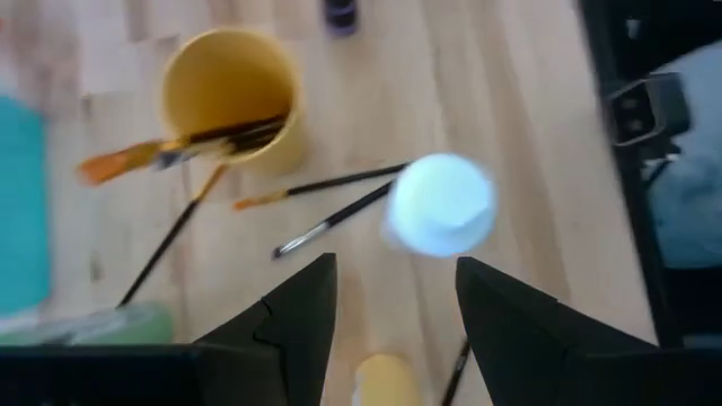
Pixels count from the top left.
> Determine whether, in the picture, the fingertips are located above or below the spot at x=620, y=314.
Above.
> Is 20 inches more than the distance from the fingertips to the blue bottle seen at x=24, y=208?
Yes.
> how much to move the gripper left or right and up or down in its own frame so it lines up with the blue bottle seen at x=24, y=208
Left: 10.7 inches / down: 1.6 inches.
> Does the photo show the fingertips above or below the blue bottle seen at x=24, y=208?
Below.
